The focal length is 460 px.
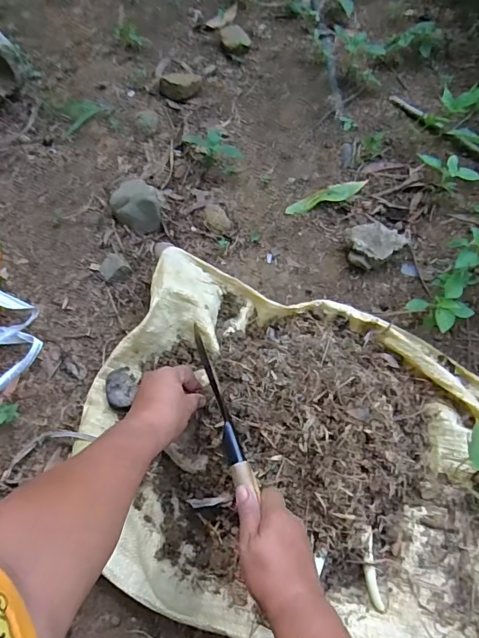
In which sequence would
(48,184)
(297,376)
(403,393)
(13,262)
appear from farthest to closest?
(48,184)
(13,262)
(403,393)
(297,376)

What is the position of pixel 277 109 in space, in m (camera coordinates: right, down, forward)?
(0.078, -0.431, 0.950)

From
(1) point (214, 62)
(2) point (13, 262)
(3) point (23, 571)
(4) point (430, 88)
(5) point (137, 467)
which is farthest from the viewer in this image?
(1) point (214, 62)

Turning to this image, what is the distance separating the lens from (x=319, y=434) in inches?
20.41

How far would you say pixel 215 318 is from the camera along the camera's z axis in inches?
27.83

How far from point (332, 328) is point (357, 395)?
0.165m

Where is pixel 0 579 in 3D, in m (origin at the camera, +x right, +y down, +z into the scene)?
(-0.122, 0.133, 0.235)

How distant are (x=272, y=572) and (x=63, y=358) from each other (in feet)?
1.407

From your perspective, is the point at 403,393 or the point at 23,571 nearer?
the point at 23,571

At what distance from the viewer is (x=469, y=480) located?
57.5 centimetres

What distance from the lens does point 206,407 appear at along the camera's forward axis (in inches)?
22.29

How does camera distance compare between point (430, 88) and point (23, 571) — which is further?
point (430, 88)

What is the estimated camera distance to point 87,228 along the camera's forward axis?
795 millimetres

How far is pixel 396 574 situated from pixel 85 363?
49.1 cm

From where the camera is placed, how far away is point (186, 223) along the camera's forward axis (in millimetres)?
798

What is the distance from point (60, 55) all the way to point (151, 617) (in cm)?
110.4

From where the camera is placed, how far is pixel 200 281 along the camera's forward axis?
72.1cm

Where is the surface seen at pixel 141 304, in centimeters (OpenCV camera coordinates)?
(-15.6, -2.2, 73.2)

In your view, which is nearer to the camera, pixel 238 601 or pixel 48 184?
pixel 238 601

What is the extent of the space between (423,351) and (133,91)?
78.9 centimetres

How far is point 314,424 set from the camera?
1.707ft

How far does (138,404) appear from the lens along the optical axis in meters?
0.477

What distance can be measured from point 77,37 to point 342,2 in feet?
2.001
